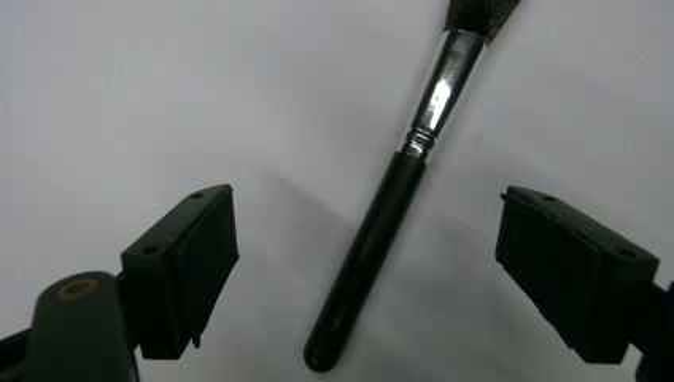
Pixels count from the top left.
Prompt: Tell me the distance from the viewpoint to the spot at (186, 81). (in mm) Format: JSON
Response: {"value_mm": 135}

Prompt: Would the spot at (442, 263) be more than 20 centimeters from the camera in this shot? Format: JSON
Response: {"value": false}

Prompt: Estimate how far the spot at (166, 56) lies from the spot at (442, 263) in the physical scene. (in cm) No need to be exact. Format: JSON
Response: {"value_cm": 13}

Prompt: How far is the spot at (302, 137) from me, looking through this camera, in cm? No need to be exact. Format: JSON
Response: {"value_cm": 13}

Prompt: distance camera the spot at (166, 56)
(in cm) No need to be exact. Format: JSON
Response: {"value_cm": 14}

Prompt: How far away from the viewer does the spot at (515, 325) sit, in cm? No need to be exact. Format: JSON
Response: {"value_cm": 12}

